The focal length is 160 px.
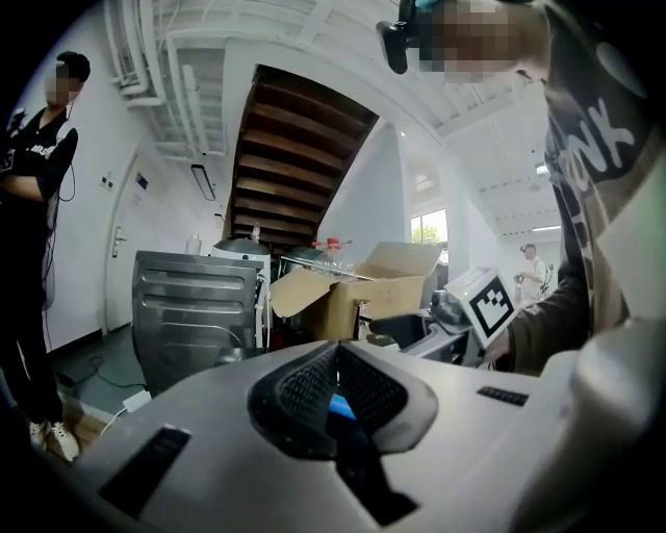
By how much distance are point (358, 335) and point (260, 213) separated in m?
2.18

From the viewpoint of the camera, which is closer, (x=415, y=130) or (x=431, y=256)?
(x=431, y=256)

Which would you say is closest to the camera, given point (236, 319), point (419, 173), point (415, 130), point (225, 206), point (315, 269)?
point (236, 319)

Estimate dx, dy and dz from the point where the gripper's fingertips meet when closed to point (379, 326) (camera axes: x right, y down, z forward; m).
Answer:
(0.072, 0.057, 0.157)

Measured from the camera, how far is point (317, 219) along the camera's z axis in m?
2.30

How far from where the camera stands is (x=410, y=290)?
77.6 cm

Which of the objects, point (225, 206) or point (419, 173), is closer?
point (419, 173)

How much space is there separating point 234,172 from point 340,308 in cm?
183.9

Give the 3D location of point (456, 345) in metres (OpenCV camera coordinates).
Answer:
(0.138, 0.091, 0.141)

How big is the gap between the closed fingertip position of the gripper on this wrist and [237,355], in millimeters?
514

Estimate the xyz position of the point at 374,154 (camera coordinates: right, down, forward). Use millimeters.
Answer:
(440, -1243, 1521)

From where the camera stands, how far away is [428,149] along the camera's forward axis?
1.46 metres

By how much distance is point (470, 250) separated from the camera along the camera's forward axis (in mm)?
1358

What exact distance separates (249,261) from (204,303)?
0.23 metres

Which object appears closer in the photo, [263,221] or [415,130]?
[415,130]

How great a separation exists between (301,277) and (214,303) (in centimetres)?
41.1

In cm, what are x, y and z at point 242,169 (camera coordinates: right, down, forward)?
(-103.5, -108.7, 146.2)

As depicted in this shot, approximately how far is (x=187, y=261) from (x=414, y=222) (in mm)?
3029

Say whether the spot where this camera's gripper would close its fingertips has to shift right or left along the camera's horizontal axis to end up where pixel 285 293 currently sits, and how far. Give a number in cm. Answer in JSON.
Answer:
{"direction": "left", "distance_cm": 22.7}

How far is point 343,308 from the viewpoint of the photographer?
0.62 meters

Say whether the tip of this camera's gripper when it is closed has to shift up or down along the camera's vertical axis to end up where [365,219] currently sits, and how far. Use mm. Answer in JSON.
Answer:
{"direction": "up", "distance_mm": 540}

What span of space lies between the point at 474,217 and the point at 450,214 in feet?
0.91

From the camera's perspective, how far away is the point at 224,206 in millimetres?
3796

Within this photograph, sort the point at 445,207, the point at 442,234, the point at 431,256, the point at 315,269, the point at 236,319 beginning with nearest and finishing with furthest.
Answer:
the point at 236,319
the point at 315,269
the point at 431,256
the point at 445,207
the point at 442,234

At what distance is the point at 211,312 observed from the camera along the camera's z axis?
19.11 inches

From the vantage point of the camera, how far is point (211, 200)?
277.7cm

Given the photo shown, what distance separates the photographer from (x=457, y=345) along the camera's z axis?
14.1 cm
